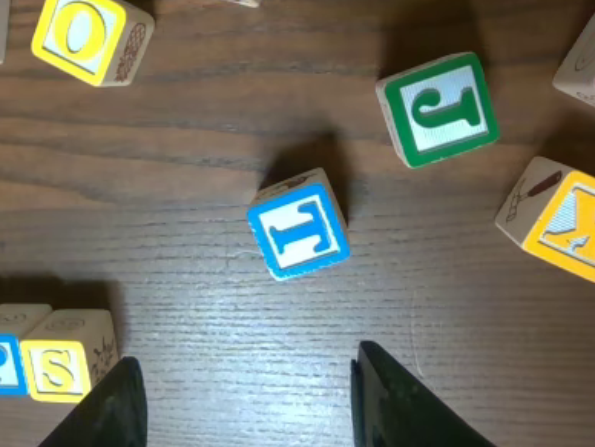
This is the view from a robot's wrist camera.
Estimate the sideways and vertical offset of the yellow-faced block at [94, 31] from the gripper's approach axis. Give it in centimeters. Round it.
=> 5 centimeters to the left; 6 centimeters up
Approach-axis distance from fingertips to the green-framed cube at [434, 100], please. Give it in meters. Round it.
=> 0.09 meters
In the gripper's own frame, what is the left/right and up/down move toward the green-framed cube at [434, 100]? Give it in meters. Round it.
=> 0.06 meters to the right; 0.04 meters up
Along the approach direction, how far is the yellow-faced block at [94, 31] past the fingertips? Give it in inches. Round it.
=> 4 inches
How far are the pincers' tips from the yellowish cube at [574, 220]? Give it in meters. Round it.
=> 0.13 meters
